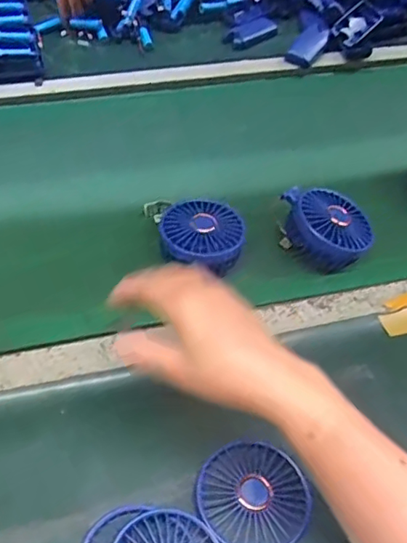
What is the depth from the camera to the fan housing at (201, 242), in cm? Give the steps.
Opposite edges: (159, 237), (245, 237)
Physical size across the view ≈ 9.0 cm
Apparent size = 245 - 159 = 86 px
Focal length ≈ 560 px
Depth = focal length · physical size / apparent size = 560 · 9.0 / 86 = 58.6 cm
